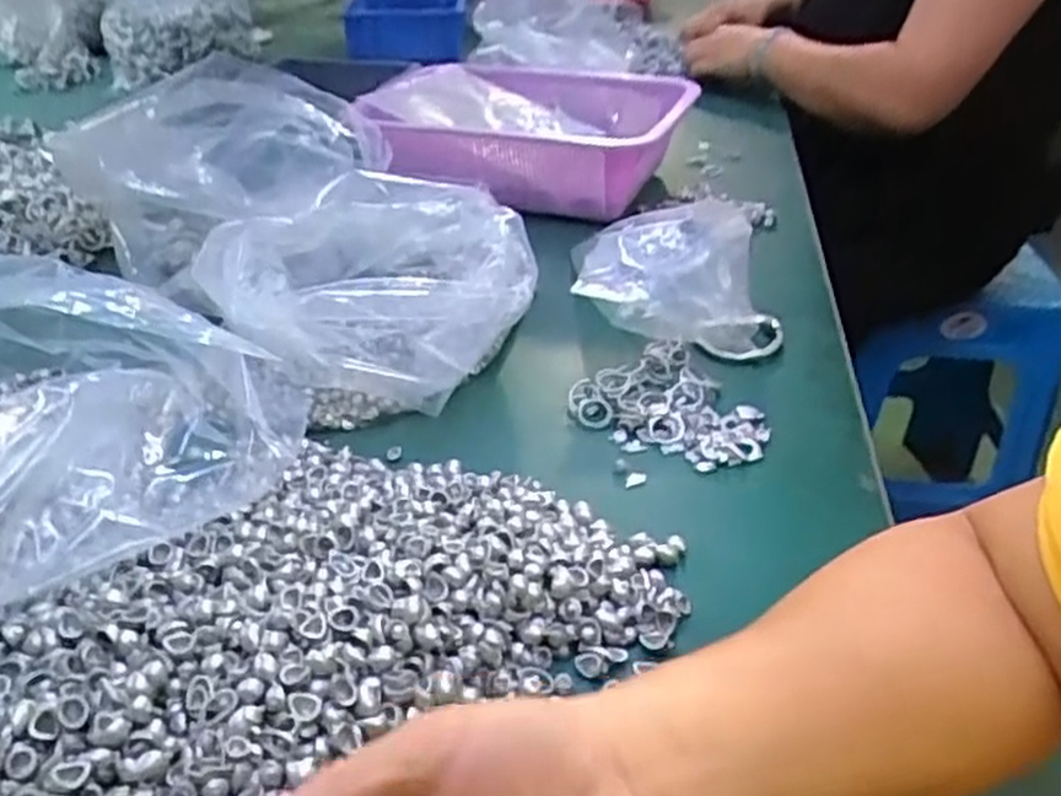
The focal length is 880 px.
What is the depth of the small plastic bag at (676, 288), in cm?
60.7
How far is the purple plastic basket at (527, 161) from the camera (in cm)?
79.9
